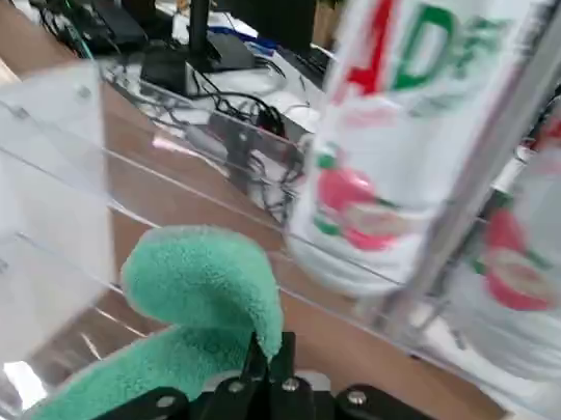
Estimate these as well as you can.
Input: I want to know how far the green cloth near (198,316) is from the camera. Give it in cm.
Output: 15.1 centimeters
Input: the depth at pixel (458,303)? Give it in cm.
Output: 17.6 centimeters
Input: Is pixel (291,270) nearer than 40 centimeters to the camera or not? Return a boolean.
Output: true
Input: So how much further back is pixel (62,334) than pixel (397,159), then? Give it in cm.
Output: 20.5 centimeters
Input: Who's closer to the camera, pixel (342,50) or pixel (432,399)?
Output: pixel (342,50)
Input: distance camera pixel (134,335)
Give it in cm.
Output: 35.8 centimeters
